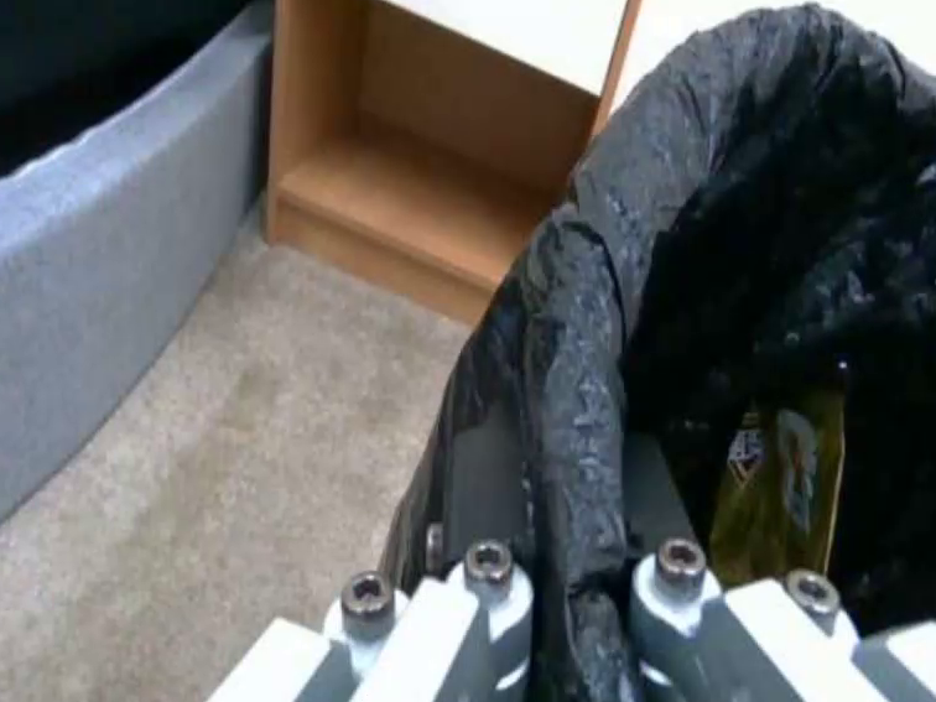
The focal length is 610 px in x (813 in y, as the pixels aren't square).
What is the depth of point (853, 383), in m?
0.199
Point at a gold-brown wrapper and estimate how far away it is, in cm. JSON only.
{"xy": [781, 485], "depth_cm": 21.5}
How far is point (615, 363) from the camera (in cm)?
11.2
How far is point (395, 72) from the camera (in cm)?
100.2
